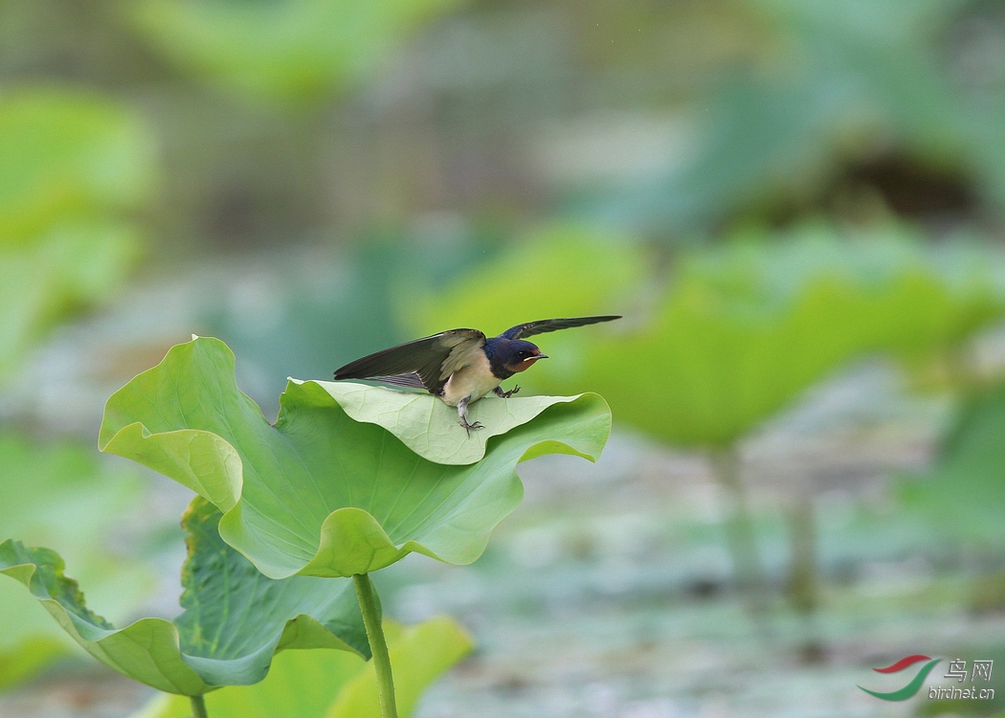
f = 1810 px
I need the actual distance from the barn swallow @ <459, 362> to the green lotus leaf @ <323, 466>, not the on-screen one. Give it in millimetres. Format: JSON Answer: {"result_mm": 96}
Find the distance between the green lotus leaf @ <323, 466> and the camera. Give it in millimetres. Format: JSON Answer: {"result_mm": 993}
